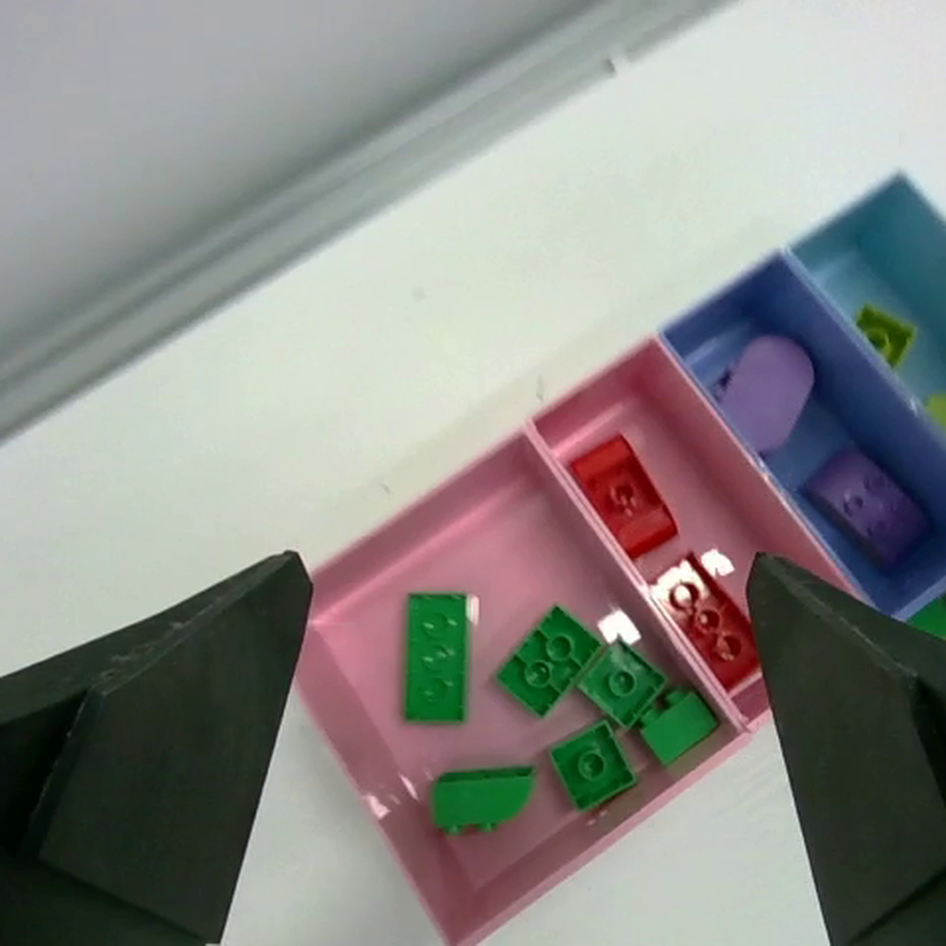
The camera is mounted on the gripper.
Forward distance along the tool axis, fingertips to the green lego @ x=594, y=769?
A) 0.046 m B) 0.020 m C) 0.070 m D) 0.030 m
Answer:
A) 0.046 m
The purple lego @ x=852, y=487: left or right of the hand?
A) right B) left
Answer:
A) right
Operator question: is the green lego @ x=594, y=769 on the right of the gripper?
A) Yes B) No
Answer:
A) Yes
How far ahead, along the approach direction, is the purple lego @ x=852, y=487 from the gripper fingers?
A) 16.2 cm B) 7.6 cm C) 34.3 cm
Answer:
A) 16.2 cm
